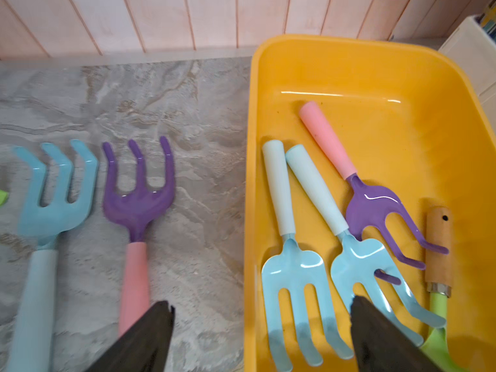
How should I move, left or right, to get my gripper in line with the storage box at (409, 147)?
right
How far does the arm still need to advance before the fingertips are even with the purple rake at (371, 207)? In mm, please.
135 mm
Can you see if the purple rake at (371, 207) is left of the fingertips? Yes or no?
no
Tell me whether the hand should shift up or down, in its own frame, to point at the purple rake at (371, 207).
down
